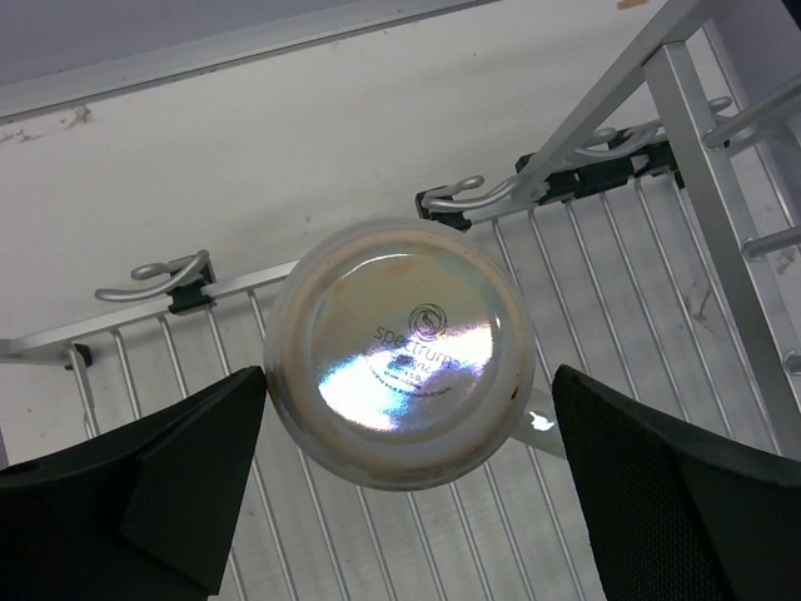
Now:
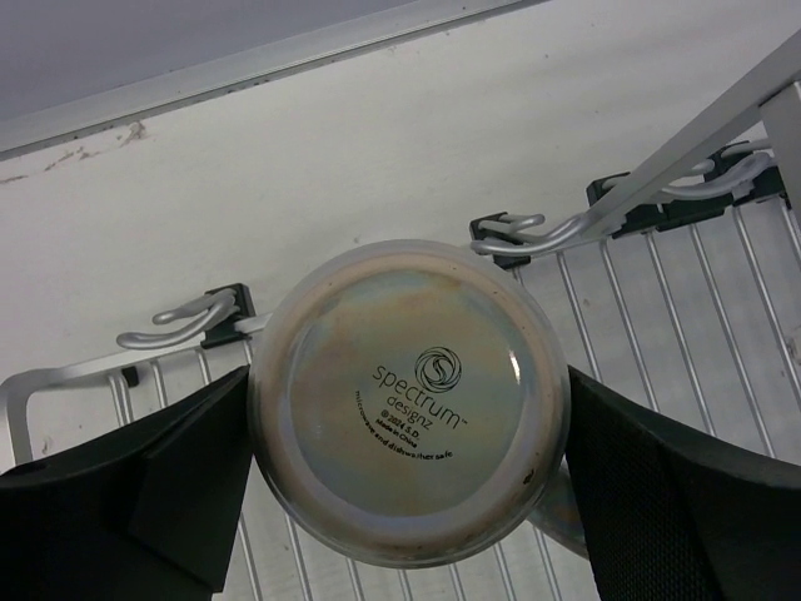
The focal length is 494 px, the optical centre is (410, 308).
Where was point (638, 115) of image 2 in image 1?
[555, 108]
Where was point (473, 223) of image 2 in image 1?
[419, 196]
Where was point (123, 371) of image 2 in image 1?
[78, 346]
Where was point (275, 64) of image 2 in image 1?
[223, 55]
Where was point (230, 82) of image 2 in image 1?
[178, 70]
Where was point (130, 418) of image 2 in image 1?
[89, 400]
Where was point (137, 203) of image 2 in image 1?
[85, 186]
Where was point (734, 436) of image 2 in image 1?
[647, 381]
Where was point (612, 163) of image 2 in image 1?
[534, 144]
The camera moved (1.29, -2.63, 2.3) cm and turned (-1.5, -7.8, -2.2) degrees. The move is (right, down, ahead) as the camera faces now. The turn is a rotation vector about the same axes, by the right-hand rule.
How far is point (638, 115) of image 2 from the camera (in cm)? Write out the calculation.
Match in image 1: (555, 108)
Lens distortion: small
Corrected for the turn = (555, 108) rotated by (1.5, 7.8, 2.2) degrees = (642, 89)
Shift in y = 89 - 115 = -26 px
Pixels from centre = 89 - 308 = -219 px
Depth = (focal length × move down - pixels from centre × move ahead) / shift = (494 × (-2.63) - (-219) × 2.3) / (-26) = (-1299.22 - (-503.7)) / (-26) = -795.52 / (-26) = 30.6 cm
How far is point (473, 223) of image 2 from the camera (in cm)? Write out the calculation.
Match in image 1: (419, 196)
Lens distortion: small
Corrected for the turn = (419, 196) rotated by (1.5, 7.8, 2.2) degrees = (492, 183)
Shift in y = 183 - 223 = -40 px
Pixels from centre = 183 - 308 = -125 px
Depth = (focal length × move down - pixels from centre × move ahead) / shift = (494 × (-2.63) - (-125) × 2.3) / (-40) = (-1299.22 - (-287.5)) / (-40) = -1011.72 / (-40) = 25.3 cm
